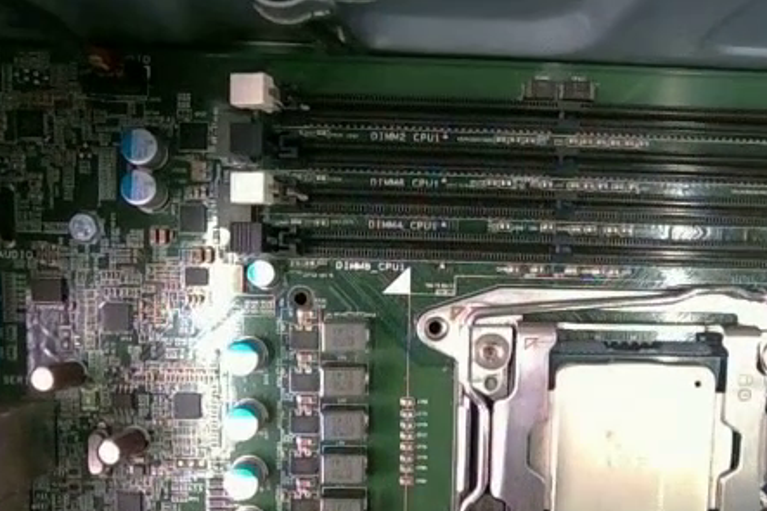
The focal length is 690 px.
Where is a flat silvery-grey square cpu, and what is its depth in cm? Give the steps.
Position in the image: (634, 440)
Endpoints: (553, 451), (715, 451)
Span in pixels = 715 − 553 = 162 px
True span ≈ 3.9 cm
Distance from the camera = focal length × true span ÷ span in pixels = 690 × 3.9 ÷ 162 = 16.6 cm
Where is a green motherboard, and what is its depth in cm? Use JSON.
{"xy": [82, 331], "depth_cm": 16.3}
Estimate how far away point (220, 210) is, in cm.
16.0
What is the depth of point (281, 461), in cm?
16.8
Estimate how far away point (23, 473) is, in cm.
15.2
